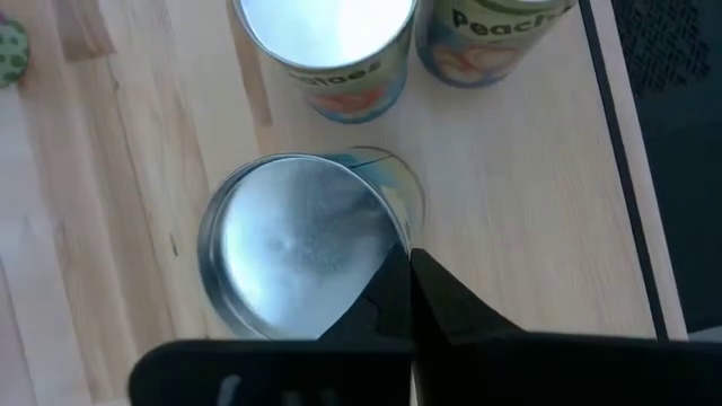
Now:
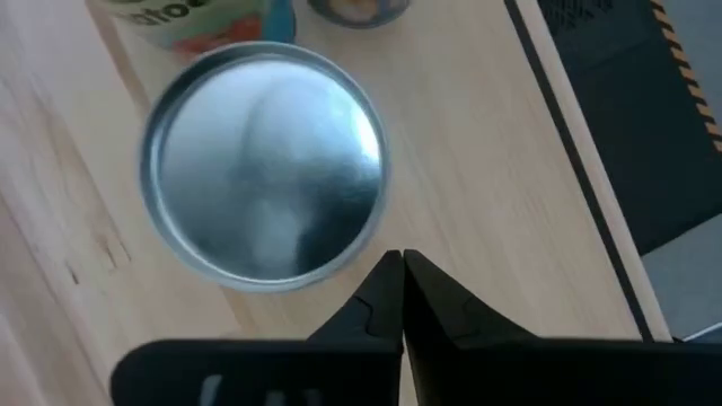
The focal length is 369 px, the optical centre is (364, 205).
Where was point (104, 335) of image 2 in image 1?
[188, 303]
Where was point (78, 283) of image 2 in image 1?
[177, 255]
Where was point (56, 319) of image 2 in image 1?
[154, 281]
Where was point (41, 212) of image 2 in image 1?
[160, 190]
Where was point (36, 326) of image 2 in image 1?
[138, 283]
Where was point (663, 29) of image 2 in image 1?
out of view
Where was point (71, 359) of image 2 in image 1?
[159, 316]
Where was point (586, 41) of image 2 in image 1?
[670, 106]
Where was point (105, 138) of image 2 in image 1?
[222, 138]
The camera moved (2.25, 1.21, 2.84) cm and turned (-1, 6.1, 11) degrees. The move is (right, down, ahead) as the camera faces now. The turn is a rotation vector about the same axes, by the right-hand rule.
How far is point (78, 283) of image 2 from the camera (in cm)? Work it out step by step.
Match in image 1: (177, 255)
Lens distortion: small
Without the rotation = (177, 255) rotated by (1, -6.1, -11) degrees = (139, 292)
Shift in x = 139 - 78 = 61 px
Pixels from centre = 139 - 364 = -225 px
Depth = (focal length · move right - pixels from centre · move ahead) / shift = (369 · 2.25 - (-225) · 2.84) / 61 = (830.25 - (-639)) / 61 = 1469.25 / 61 = 24.1 cm
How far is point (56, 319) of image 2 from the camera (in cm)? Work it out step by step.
Match in image 1: (154, 281)
Lens distortion: small
Without the rotation = (154, 281) rotated by (1, -6.1, -11) degrees = (119, 324)
Shift in x = 119 - 56 = 63 px
Pixels from centre = 119 - 364 = -245 px
Depth = (focal length · move right - pixels from centre · move ahead) / shift = (369 · 2.25 - (-245) · 2.84) / 63 = (830.25 - (-695.8)) / 63 = 1526.05 / 63 = 24.2 cm
